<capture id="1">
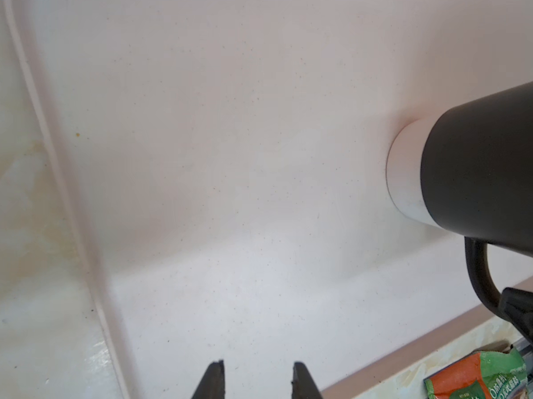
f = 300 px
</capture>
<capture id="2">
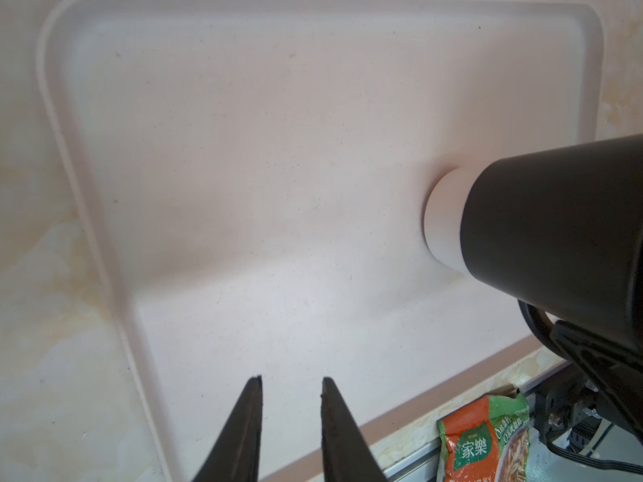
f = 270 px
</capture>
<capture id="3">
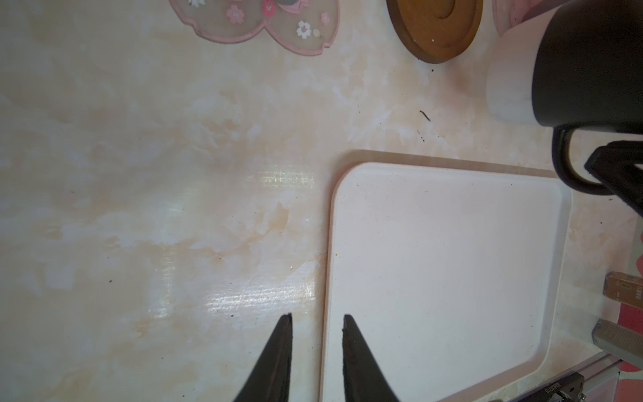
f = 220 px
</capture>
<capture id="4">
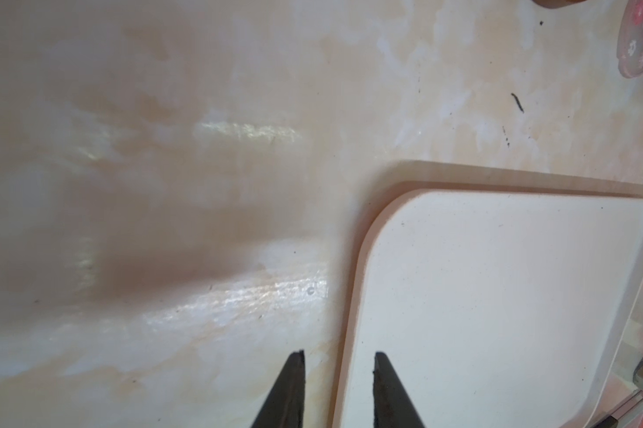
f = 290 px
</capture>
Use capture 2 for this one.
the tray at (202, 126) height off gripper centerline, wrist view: 2.9 in up
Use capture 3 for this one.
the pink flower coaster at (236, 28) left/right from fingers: 2.2 in to the left
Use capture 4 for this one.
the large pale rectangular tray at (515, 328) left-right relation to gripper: Right
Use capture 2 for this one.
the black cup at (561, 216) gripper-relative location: 4.4 in to the right, then 1.8 in up, then 1.6 in forward
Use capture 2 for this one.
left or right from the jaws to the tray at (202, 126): Left
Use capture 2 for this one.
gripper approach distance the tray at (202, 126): 3.2 in
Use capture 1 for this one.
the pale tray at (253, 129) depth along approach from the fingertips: 4.3 in
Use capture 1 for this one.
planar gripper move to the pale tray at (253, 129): 0.1 in to the left, then 1.9 in up
